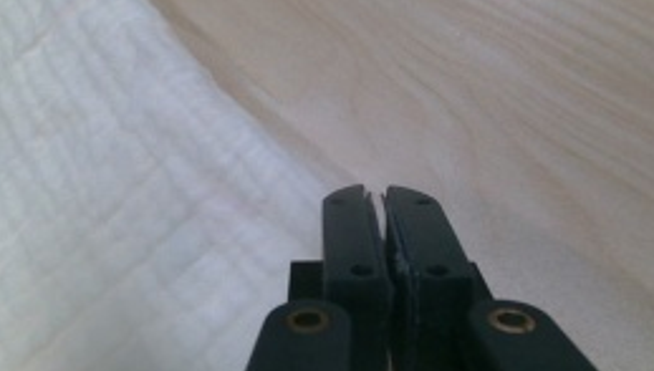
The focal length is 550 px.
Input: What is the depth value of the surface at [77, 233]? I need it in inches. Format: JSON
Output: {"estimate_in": 5.4}
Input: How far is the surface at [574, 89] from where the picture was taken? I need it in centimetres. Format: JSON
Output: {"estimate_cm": 13.8}
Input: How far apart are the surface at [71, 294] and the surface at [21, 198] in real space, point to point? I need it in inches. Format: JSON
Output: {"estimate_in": 1.9}
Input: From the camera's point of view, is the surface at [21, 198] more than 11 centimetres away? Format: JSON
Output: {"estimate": true}
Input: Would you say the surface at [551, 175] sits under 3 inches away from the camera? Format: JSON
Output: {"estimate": false}
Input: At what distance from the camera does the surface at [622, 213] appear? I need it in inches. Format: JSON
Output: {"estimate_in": 4.7}
